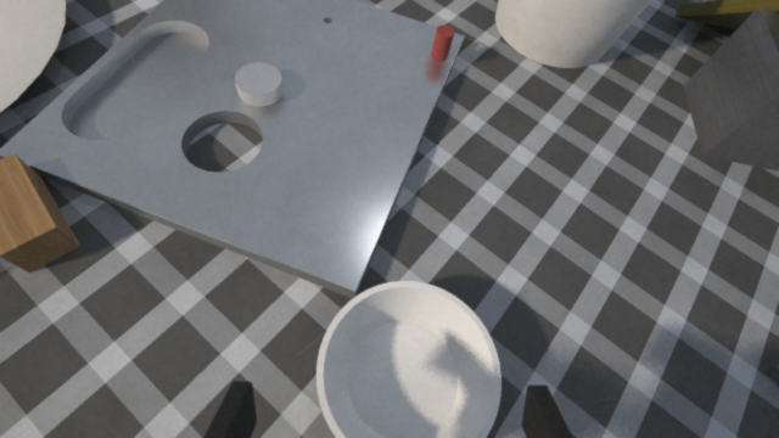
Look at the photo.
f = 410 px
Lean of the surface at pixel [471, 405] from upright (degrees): 25
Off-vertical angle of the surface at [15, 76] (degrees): 80
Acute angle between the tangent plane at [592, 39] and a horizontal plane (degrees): 82
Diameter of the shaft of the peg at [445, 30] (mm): 12
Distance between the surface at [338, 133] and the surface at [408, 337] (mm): 127
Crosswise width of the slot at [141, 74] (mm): 47
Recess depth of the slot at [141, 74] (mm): 9
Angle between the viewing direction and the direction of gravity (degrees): 29
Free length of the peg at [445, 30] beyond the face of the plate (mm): 20
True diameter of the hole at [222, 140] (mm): 45
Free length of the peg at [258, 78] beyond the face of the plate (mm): 10
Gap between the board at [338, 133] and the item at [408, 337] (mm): 11
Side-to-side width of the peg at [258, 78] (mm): 28
